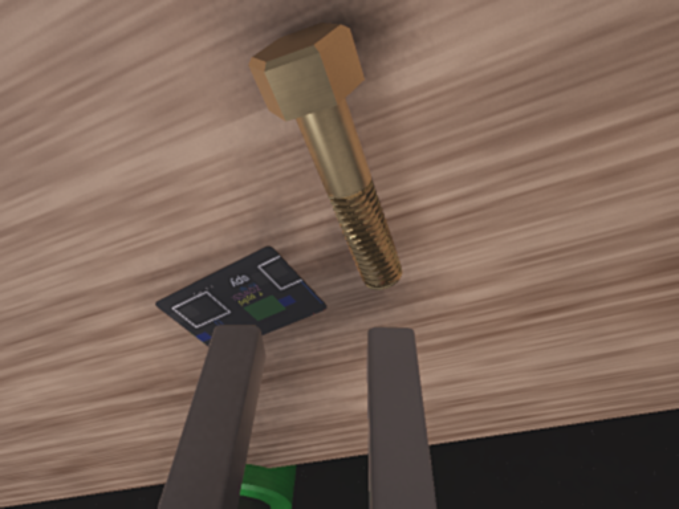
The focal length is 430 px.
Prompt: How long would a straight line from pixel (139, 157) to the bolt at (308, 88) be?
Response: 94 millimeters

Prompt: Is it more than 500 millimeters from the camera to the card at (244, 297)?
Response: no

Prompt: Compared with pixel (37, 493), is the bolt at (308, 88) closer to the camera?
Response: yes

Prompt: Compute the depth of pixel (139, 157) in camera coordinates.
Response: 189 millimeters

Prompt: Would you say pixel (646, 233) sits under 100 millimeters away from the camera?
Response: no

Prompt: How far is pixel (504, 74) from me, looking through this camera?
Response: 160 millimeters

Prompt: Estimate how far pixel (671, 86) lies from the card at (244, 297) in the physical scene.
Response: 212 millimeters

